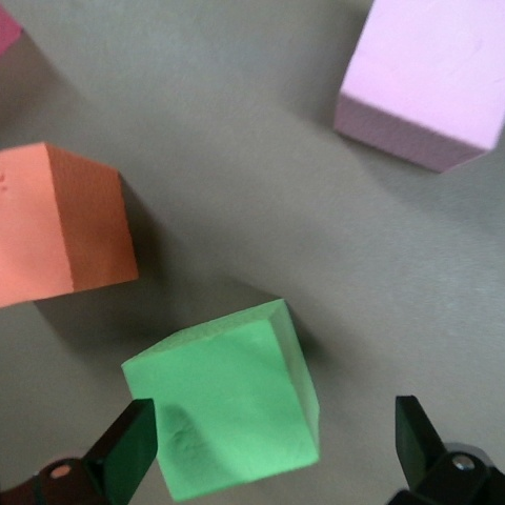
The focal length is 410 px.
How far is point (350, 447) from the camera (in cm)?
21.0
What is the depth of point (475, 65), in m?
0.147
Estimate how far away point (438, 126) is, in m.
0.149
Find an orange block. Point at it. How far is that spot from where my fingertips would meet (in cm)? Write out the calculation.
Where the fingertips would meet: pixel (276, 402), depth ≈ 16.4 cm
Orange block: pixel (46, 234), depth ≈ 15.5 cm
Forward = object depth - fingertip depth = 15.5 - 16.4 = -0.9 cm
Right of the fingertips ≈ -8.8 cm
Down from the fingertips ≈ -6.8 cm
Total distance = √(forward² + right² + down²) = √((-0.9)² + (-8.8)² + (-6.8)²) = 11.2 cm
